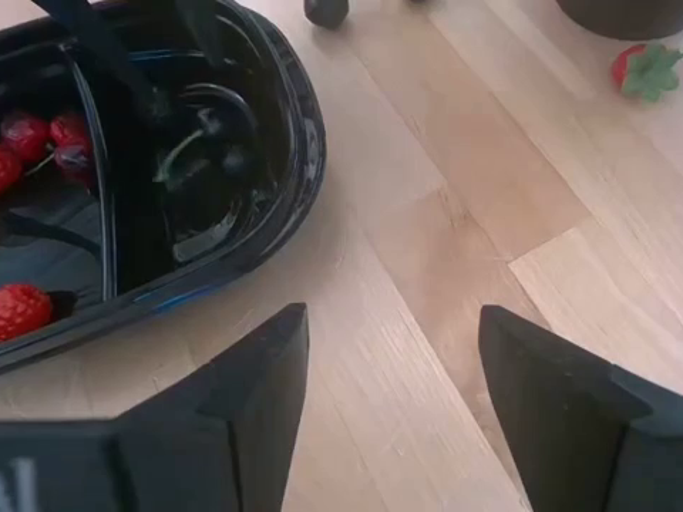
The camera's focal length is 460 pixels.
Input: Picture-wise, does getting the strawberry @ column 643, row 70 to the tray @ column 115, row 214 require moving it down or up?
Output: Down.
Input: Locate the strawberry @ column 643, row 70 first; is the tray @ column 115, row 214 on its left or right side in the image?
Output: Left.
